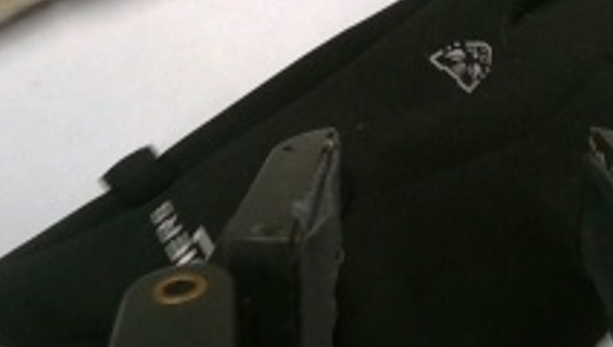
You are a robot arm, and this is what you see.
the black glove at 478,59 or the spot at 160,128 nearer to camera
black glove at 478,59
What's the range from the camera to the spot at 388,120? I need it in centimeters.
14.0
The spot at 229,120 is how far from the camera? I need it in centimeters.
15.2
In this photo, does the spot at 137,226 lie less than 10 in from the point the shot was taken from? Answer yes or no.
Yes.
